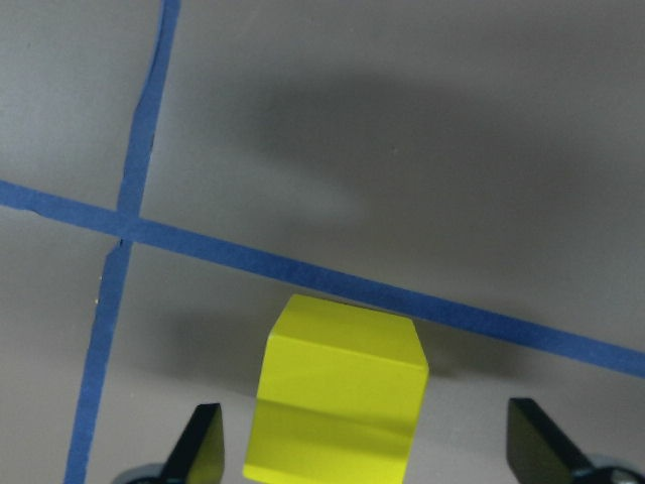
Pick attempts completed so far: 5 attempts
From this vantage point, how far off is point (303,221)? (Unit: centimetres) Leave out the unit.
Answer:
18.6
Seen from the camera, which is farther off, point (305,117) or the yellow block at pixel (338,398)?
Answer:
point (305,117)
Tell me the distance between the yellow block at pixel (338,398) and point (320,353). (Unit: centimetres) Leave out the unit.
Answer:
1.5
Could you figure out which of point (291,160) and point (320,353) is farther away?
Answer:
point (291,160)
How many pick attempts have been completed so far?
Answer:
So far, 5 pick attempts have been completed.
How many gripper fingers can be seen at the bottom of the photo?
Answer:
Two fingers
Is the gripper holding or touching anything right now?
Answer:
No, the gripper's fingers are open and not touching anything.
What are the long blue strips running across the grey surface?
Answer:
Blue tape
